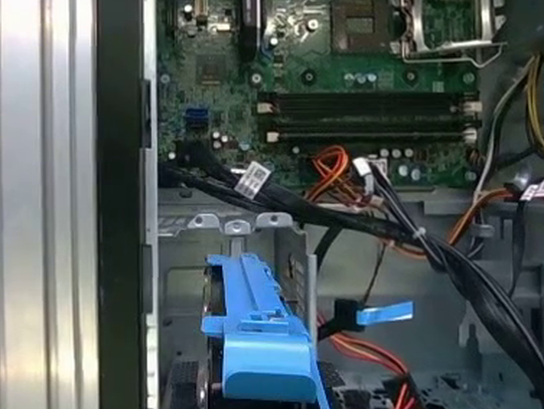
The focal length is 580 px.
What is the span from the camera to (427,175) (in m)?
0.43

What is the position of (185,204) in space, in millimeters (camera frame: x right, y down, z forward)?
(-65, 0, 425)

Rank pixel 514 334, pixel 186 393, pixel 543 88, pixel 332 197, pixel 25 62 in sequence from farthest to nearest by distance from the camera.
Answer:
pixel 543 88
pixel 25 62
pixel 332 197
pixel 514 334
pixel 186 393

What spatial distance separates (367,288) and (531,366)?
0.460 ft

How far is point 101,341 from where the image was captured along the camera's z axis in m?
0.26

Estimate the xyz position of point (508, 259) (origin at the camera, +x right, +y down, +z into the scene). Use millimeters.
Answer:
(152, 35, 389)

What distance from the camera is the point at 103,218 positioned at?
0.827ft

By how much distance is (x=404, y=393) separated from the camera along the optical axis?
30.7 cm

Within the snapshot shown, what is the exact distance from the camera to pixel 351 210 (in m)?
0.38

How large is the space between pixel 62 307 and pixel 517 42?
1.224 ft

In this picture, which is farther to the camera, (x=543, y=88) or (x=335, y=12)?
(x=543, y=88)

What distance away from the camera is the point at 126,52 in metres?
0.25

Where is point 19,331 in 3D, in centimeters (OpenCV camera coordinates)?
(-19.1, 9.7, 42.2)

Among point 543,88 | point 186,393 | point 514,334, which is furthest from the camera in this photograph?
point 543,88

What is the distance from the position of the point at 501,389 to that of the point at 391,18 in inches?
10.84

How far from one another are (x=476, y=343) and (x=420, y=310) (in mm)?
60

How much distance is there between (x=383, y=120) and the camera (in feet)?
1.36

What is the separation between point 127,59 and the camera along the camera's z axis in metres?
0.25

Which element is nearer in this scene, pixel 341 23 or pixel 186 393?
pixel 186 393

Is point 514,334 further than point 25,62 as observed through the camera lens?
No

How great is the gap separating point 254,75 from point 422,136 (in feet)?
0.42

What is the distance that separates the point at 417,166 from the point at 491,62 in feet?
0.33

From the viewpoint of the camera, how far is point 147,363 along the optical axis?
264 mm
